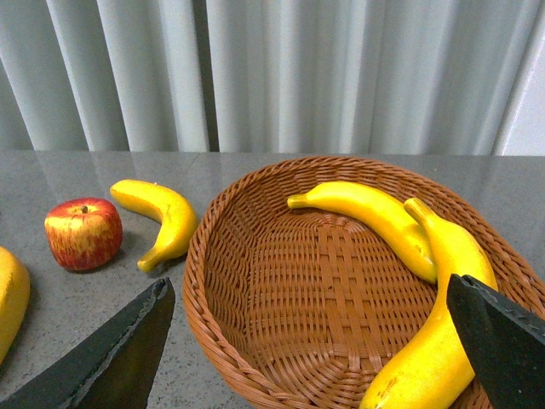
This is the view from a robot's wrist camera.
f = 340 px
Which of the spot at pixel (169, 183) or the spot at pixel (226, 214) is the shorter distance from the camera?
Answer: spot at pixel (226, 214)
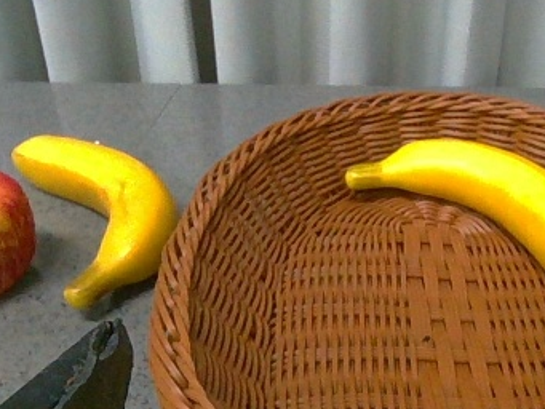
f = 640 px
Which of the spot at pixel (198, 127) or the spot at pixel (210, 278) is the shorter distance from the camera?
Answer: spot at pixel (210, 278)
